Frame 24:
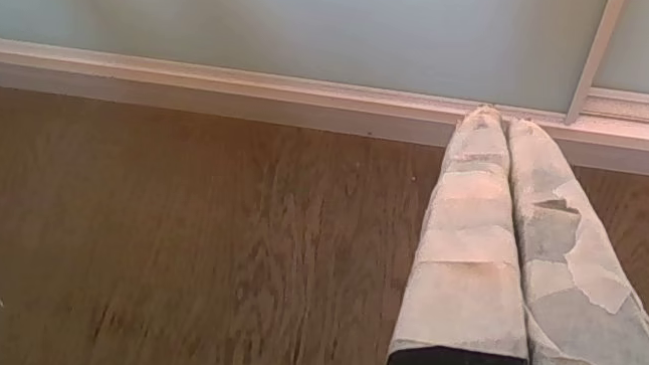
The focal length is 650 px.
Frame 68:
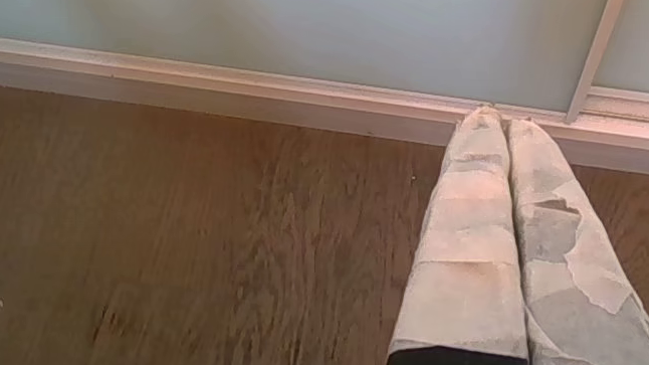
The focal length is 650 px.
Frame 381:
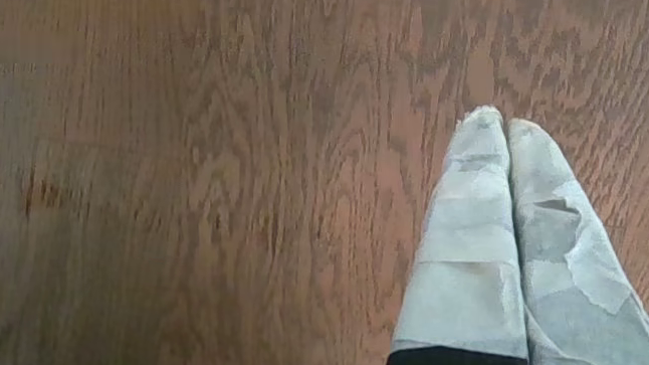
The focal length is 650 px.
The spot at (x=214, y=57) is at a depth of 59.0 centimetres.
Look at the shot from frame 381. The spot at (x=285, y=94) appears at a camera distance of 58.1 centimetres.
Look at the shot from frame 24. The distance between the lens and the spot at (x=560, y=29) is 58.4 centimetres.
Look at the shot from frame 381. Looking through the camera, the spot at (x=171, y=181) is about 60.6 centimetres away.
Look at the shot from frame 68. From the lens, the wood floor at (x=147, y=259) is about 79.3 centimetres away.
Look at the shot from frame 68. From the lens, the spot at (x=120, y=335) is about 76.0 centimetres away.
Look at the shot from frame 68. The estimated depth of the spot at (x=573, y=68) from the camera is 63.2 centimetres.
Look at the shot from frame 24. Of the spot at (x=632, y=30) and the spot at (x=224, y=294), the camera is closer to the spot at (x=632, y=30).
